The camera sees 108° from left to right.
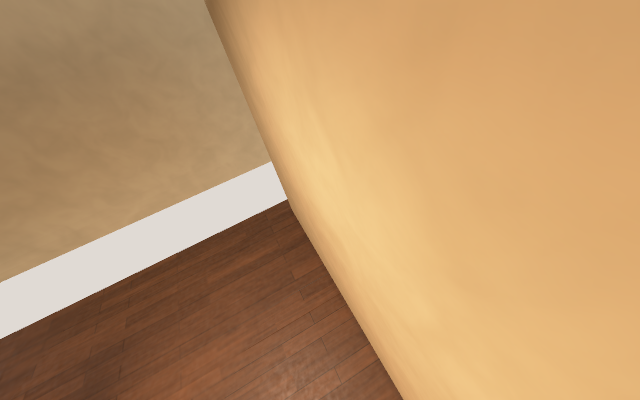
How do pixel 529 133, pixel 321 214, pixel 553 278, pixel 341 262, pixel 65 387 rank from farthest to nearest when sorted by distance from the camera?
pixel 65 387 > pixel 341 262 > pixel 321 214 > pixel 553 278 > pixel 529 133

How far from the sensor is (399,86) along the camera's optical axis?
1.049 ft

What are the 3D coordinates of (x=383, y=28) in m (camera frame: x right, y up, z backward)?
(0.081, 0.219, -0.299)

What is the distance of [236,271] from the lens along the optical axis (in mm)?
2852

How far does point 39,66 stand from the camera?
2.452m

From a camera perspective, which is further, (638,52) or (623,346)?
(623,346)

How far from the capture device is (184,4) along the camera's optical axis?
2.656 m

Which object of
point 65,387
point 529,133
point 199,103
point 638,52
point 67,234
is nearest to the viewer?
point 638,52

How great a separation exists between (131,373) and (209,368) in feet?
2.702

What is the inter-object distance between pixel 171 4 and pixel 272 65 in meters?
2.863

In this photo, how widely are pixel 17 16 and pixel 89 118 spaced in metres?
0.987

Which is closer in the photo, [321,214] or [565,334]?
[565,334]

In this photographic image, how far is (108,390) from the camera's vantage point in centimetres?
221.7

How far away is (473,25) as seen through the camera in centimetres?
20.5

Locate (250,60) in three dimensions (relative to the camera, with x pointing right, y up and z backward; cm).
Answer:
(-34.7, 69.7, -116.8)

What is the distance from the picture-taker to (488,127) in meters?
0.234

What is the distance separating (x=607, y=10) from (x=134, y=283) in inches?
159.07

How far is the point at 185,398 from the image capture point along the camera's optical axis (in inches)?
80.93

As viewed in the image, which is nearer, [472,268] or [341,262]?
[472,268]

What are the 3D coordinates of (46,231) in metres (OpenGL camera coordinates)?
(-3.957, -0.456, -3.384)

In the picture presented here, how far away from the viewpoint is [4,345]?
2.763 meters

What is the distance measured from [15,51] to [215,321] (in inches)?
132.68

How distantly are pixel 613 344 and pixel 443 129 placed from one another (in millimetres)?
264
